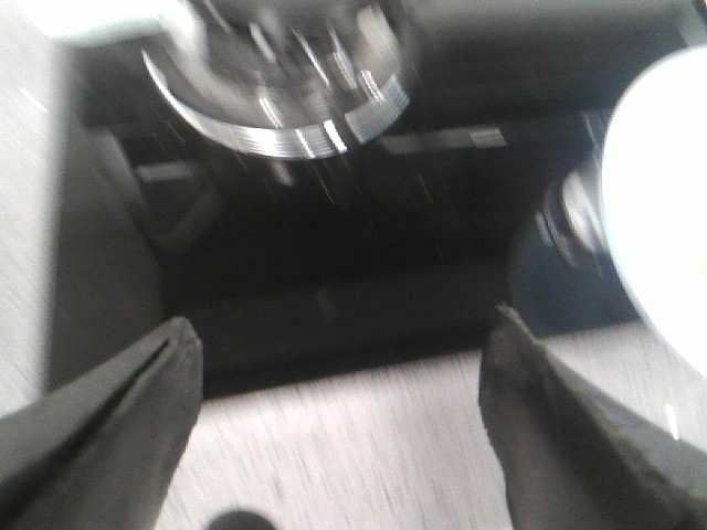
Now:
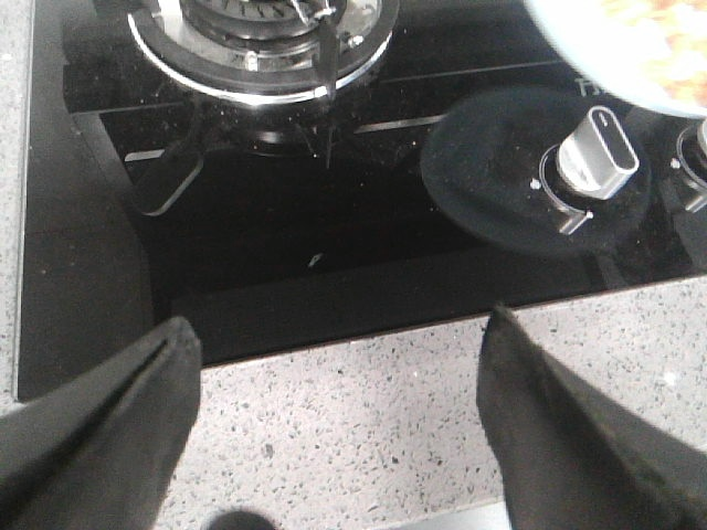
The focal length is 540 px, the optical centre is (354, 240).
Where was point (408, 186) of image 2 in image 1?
[413, 218]
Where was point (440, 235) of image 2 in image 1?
[444, 267]
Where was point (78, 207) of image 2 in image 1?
[97, 240]
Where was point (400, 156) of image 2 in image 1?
[406, 188]
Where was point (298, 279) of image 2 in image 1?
[306, 311]
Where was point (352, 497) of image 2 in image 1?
[356, 527]
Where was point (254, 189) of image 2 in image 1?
[264, 222]
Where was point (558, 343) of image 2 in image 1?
hidden
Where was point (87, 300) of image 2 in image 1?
[105, 332]
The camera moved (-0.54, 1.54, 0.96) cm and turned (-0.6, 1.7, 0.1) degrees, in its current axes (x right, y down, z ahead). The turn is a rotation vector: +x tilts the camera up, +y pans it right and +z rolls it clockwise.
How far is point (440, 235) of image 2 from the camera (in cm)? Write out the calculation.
Same point in image 1: (444, 267)
Lens distortion: small
With the camera's turn undone = (444, 267) rotated by (0.6, -1.7, -0.1) degrees = (428, 261)
Shift in y = 261 - 235 = 26 px
Pixels from centre = 261 - 240 = 21 px
Depth = (focal length · move down - pixels from centre · move ahead) / shift = (540 · 1.54 - 21 · 0.96) / 26 = (831.6 - 20.16) / 26 = 811.44 / 26 = 31.2 cm
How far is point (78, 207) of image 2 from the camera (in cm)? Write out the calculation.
Same point in image 1: (97, 240)
Lens distortion: small
With the camera's turn undone = (97, 240) rotated by (0.6, -1.7, -0.1) degrees = (77, 235)
Shift in y = 235 - 207 = 28 px
Pixels from centre = 235 - 240 = -5 px
Depth = (focal length · move down - pixels from centre · move ahead) / shift = (540 · 1.54 - (-5) · 0.96) / 28 = (831.6 - (-4.8)) / 28 = 836.4 / 28 = 29.9 cm
